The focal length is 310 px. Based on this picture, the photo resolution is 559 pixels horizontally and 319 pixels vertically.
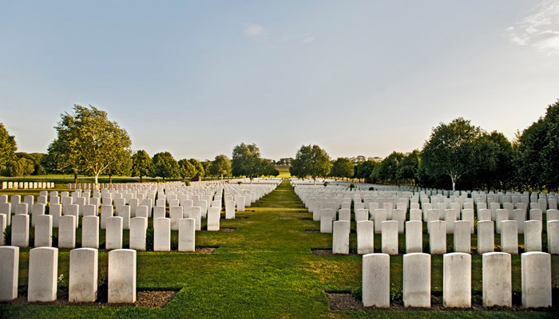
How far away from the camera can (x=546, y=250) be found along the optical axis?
334 inches

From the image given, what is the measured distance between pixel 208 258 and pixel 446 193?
23012mm

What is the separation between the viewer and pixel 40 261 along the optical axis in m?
4.77

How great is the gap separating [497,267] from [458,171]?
3090 centimetres

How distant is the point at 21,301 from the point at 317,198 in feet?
46.4

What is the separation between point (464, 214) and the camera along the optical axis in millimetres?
10953

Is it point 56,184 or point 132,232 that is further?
point 56,184

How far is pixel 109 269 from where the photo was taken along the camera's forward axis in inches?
191

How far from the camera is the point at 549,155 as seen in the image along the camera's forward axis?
18.6 meters

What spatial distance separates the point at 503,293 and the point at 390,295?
1.72 m

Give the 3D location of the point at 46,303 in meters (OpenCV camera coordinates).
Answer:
(-3.66, 2.26, 4.80)

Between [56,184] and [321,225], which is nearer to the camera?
[321,225]

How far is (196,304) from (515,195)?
19.5 m

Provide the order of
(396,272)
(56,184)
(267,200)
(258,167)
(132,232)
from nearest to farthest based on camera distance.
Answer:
(396,272), (132,232), (267,200), (56,184), (258,167)

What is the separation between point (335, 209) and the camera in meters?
14.8

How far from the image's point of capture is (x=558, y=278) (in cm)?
614

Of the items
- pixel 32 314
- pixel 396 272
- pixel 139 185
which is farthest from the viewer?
pixel 139 185

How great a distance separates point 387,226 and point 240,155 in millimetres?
68107

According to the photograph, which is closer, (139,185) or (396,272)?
(396,272)

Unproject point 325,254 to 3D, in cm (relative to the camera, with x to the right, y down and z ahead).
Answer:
(121, 251, 803)

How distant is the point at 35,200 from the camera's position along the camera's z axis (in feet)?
68.7

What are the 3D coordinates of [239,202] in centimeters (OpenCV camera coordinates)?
(-224, 237, 1694)

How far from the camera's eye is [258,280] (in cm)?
596
